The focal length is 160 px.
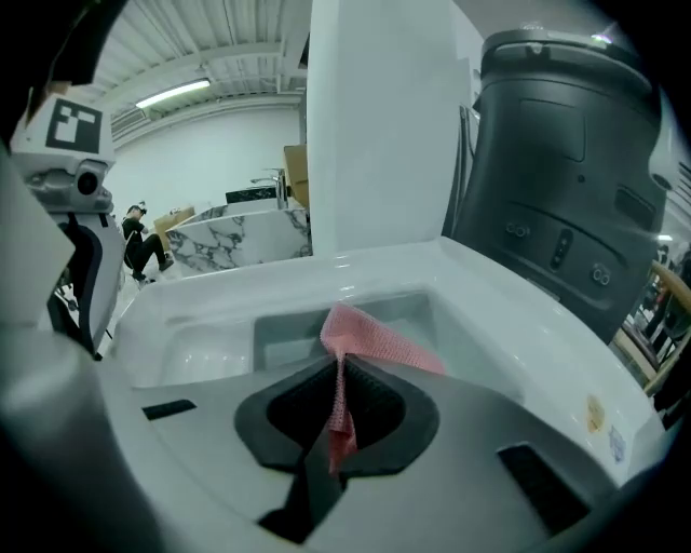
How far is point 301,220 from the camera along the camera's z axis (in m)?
0.497

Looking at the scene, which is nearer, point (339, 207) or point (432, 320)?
point (432, 320)

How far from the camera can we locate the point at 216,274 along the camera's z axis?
163 millimetres

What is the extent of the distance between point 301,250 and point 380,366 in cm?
50.5

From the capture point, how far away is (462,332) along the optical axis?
14.2cm

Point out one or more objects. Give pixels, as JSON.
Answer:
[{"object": "scrubber", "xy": [373, 337]}]

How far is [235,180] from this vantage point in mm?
2716

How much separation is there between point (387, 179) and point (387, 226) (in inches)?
2.99

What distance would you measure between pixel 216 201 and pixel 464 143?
400.3cm

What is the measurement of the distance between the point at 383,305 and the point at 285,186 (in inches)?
25.84

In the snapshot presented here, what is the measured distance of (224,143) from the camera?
2.276 metres

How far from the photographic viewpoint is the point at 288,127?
259.2cm

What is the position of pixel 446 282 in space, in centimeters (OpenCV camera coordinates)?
(13.7, 1.1, 19.5)

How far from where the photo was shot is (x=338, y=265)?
200 millimetres

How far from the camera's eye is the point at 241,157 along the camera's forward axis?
100.47 inches

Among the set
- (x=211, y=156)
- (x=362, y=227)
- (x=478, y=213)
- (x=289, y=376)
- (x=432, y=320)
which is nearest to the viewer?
(x=289, y=376)

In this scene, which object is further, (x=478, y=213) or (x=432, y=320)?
(x=478, y=213)

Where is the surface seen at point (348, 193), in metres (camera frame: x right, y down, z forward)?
(0.006, -0.114, 0.216)
